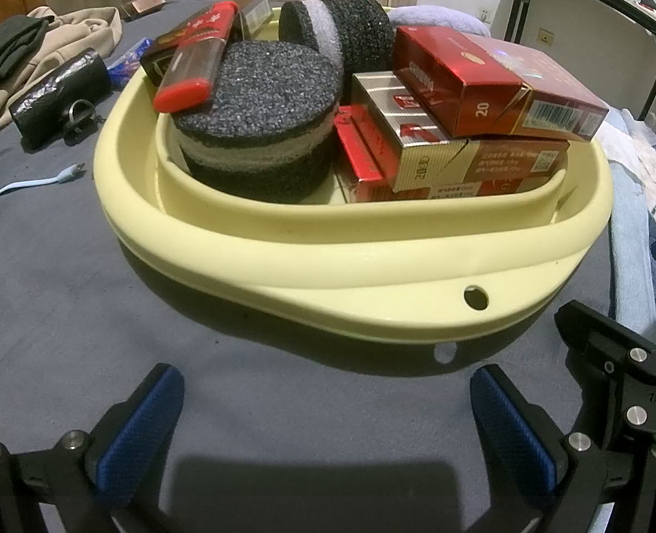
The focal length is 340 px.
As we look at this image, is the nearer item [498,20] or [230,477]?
[230,477]

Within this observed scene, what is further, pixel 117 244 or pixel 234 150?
pixel 117 244

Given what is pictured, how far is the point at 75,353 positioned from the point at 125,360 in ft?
0.08

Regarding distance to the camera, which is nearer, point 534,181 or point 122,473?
point 122,473

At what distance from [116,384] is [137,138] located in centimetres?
10.0

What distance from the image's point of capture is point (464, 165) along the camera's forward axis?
0.11 meters

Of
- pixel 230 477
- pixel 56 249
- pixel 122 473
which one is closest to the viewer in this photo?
pixel 122 473

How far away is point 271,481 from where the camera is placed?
0.09m

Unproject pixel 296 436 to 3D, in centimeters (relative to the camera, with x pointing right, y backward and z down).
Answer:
(-0.9, -9.4, 5.1)

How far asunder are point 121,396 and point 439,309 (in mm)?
102

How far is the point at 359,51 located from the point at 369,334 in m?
0.12

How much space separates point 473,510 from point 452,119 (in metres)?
0.12

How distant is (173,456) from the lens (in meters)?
0.09

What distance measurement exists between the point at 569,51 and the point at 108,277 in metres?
2.01

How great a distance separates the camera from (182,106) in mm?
92

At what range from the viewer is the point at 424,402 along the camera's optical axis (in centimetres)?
10.2

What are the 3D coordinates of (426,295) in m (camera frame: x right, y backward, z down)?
(0.023, -0.079, 0.007)

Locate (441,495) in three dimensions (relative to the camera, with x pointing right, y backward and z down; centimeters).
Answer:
(3.5, -8.5, 7.1)

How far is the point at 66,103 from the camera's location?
0.16 meters

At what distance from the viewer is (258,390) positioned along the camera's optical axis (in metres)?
0.10

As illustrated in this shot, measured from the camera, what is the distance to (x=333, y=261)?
8.1 cm

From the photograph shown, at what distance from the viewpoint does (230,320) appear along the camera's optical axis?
0.369 ft

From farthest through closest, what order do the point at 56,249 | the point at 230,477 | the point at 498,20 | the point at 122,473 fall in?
the point at 498,20 → the point at 56,249 → the point at 230,477 → the point at 122,473
